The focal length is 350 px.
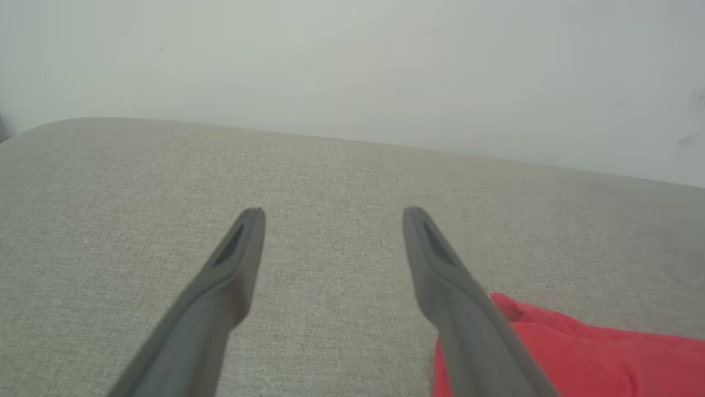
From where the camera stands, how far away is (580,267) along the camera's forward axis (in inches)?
11.95

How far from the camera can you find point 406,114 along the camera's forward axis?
0.675 m

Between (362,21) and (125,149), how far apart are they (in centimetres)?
41.8

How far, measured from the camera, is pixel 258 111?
66.6 centimetres

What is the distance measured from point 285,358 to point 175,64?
0.600 meters

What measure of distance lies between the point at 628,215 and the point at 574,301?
0.205 meters

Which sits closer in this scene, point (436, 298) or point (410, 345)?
point (436, 298)

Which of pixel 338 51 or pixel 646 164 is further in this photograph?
pixel 646 164

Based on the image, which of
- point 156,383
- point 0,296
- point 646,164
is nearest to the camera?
point 156,383

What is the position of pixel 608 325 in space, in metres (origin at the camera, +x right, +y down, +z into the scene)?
(0.186, 0.093, 0.254)

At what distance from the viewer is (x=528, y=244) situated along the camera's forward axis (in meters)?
0.320

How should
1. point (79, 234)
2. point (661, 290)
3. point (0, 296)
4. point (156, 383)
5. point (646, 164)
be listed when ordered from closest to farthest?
1. point (156, 383)
2. point (0, 296)
3. point (79, 234)
4. point (661, 290)
5. point (646, 164)

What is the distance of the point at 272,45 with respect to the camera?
60.1 centimetres

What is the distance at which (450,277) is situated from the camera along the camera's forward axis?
79 millimetres

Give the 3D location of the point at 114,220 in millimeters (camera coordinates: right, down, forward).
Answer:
(-189, 17, 271)

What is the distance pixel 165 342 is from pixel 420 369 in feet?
0.593

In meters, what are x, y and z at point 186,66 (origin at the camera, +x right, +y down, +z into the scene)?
(-0.299, -0.239, 0.619)

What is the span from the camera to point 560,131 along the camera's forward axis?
0.705 meters

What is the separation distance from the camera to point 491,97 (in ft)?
2.176

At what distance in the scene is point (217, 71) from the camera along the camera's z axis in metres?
0.624

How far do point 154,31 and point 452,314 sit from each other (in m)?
0.699

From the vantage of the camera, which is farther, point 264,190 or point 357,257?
point 264,190

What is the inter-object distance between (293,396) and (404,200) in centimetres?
21.2
